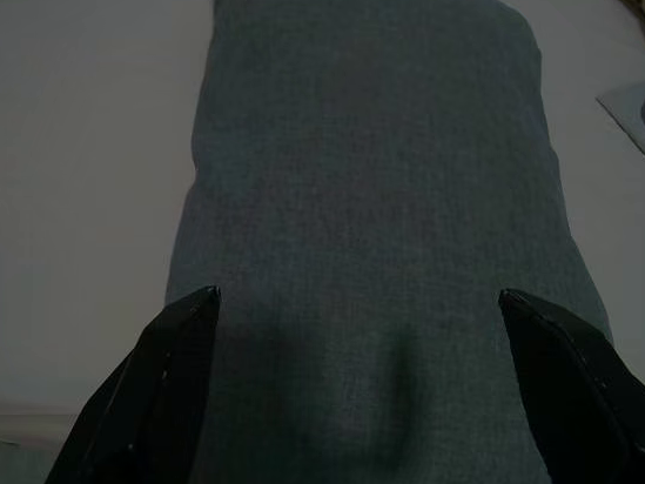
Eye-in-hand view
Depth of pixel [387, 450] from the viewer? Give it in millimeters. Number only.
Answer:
199
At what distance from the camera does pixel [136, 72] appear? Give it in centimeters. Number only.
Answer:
41.6
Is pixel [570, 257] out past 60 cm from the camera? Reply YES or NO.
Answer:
NO.
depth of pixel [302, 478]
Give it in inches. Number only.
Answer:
7.8
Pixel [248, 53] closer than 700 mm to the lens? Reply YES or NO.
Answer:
YES.
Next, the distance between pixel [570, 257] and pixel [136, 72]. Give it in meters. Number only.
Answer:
0.372
